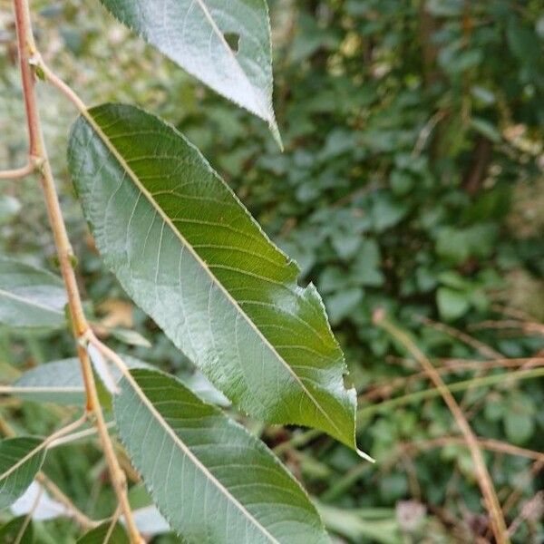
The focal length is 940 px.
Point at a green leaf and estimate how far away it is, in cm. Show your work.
Location: (208, 270)
Edges: (82, 118), (349, 444)
Span in pixels = sqrt((349 - 82)^2 + (444 - 118)^2) = 421 px
Real span: about 10.0 cm
Depth = focal length * real span / span in pixels = 940 * 10.0 / 421 = 22.3 cm
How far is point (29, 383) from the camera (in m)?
0.31
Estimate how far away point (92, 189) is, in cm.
22.4
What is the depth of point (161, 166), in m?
0.22
